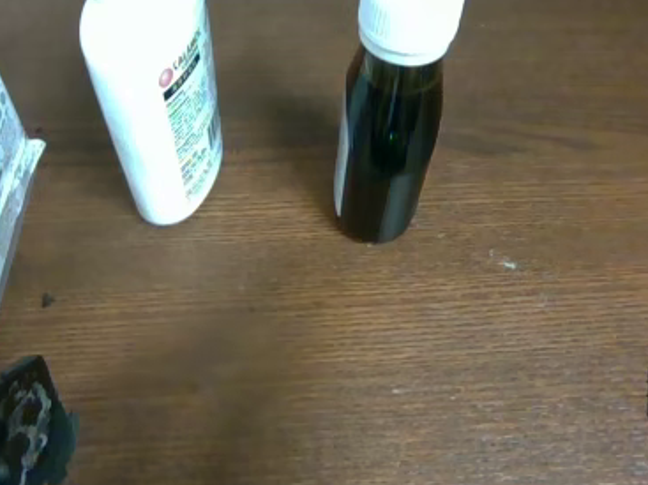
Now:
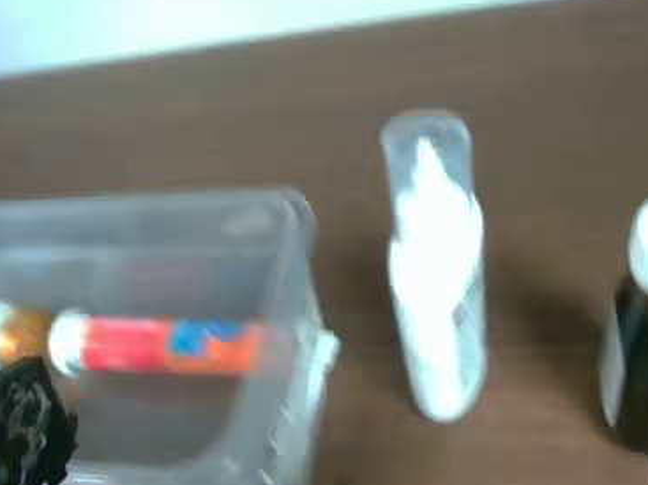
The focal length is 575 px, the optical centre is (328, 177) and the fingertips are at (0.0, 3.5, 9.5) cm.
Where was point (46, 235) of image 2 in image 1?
out of view
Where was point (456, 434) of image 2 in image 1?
[180, 236]
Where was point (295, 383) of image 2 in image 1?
out of view
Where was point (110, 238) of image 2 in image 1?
out of view
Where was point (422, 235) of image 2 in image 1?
out of view
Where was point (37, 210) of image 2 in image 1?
out of view
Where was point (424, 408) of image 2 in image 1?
[143, 210]
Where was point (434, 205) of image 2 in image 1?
out of view
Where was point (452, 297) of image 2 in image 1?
[159, 61]
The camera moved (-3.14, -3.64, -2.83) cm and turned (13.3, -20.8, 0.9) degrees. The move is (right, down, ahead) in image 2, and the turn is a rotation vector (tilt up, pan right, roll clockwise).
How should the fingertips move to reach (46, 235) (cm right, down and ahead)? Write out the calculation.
Same point in image 1: out of view, so can't triangulate
Depth ≈ 30.2 cm
Right of the camera = (x - centre x) * depth / focal length = (46 - 328) * 30.2 / 575 = -14.8 cm
Down from the camera = (y - centre y) * depth / focal length = (235 - 177) * 30.2 / 575 = 3.0 cm
Offset = (right, down, depth) - fingertips = (-14.8, 3.0, 30.2) - (0.0, 3.5, 9.5) = (-14.8, -0.5, 20.7) cm
If I closed now, would that point be between the fingertips? no
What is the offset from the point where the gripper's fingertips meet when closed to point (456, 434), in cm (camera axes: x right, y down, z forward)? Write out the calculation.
Same point in image 1: (180, 236)
Lens distortion: small
With the camera's turn undone = (180, 236) rotated by (-13.3, 20.8, -0.9) degrees = (393, 375)
Disparity in x = 393 - 456 = -63 px
Pixels from centre = 393 - 328 = 65 px
Depth = (focal length * move right - pixels from centre * move ahead) / disparity = (575 * (-3.14) - 65 * (-2.83)) / (-63) = (-1805.5 - (-183.95)) / (-63) = -1621.55 / (-63) = 25.7 cm
Right of the camera = (x - centre x) * depth / focal length = (456 - 328) * 25.7 / 575 = 5.7 cm
Down from the camera = (y - centre y) * depth / focal length = (434 - 177) * 25.7 / 575 = 11.5 cm
Offset = (right, down, depth) - fingertips = (5.7, 11.5, 25.7) - (0.0, 3.5, 9.5) = (5.7, 8.0, 16.2) cm
If I closed now, would that point be between the fingertips? no
